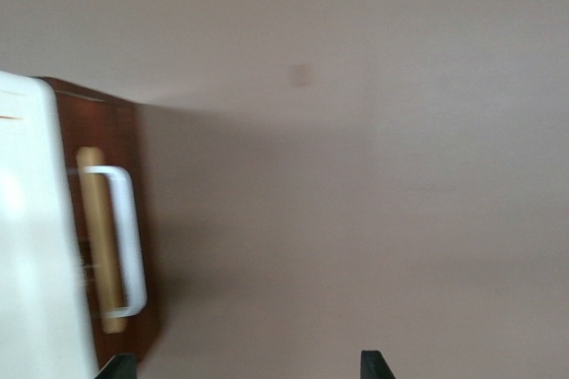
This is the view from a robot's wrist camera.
**how far forward must the claw go to be level with the handle at column 129, row 232
Give it in inches.**
Roughly 12.1 inches

**Align with the handle at column 129, row 232: left or right?**
Left

